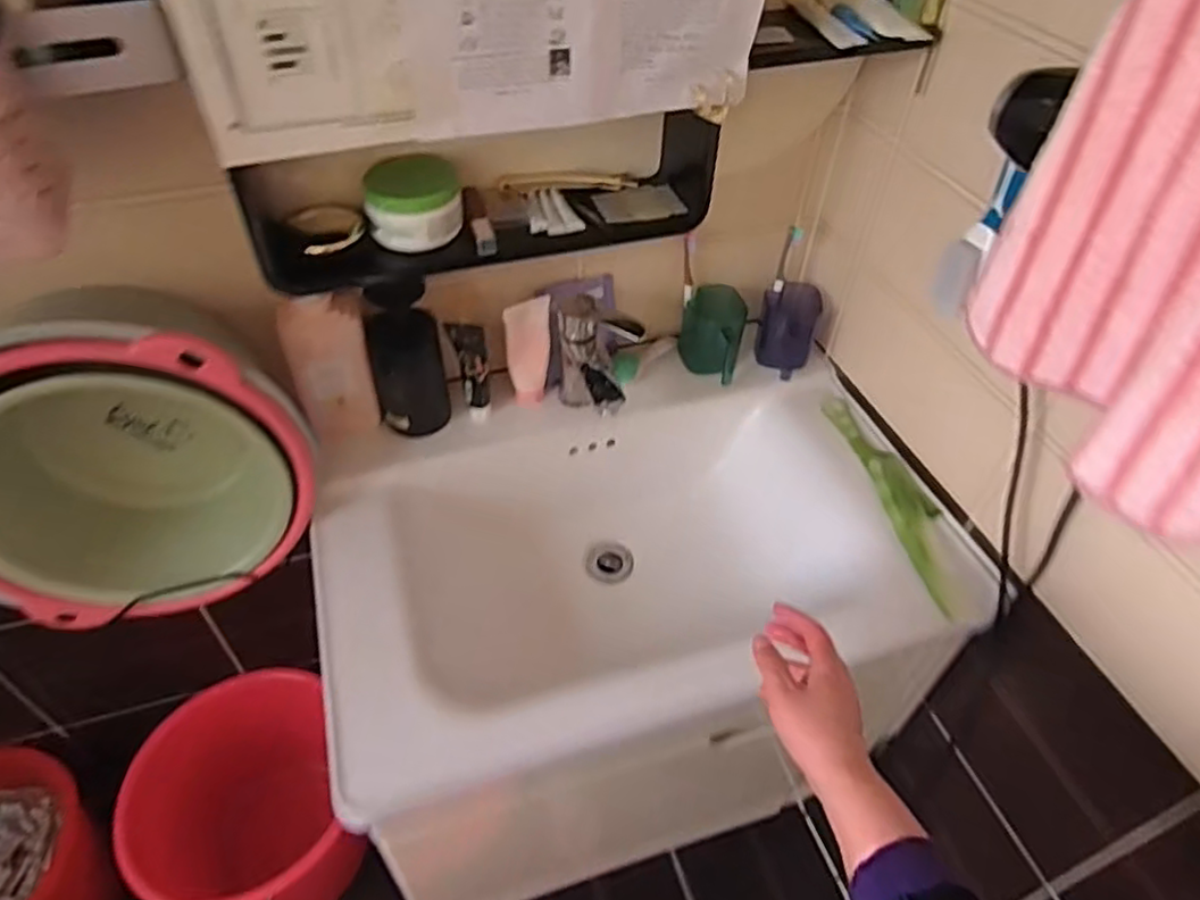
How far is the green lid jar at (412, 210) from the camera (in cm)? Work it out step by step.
Edge pixels: (362, 204), (463, 204)
Actual size ≈ 10.2 cm
Size in pixels = 463 - 362 = 101 px
Focal length ≈ 750 px
Depth = focal length × actual size / size in pixels = 750 × 10.2 / 101 = 75.7 cm
